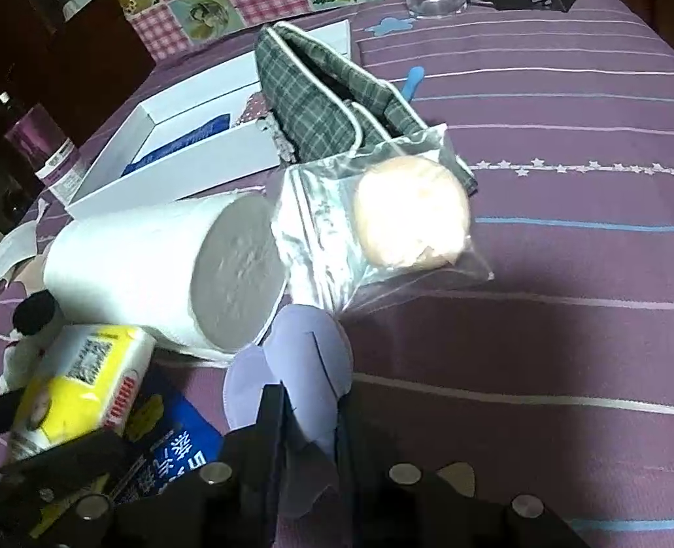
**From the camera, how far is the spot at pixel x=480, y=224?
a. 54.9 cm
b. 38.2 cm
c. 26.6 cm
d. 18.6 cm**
d

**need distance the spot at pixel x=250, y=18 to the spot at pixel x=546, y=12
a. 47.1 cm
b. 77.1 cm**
a

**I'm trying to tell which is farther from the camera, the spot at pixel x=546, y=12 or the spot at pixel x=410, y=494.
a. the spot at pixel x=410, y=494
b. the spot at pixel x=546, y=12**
b

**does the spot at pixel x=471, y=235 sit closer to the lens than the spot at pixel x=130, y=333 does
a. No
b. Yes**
a

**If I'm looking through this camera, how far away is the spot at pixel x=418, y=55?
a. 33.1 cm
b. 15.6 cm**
a

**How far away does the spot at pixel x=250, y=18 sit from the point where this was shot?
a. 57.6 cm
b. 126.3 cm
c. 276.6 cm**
a

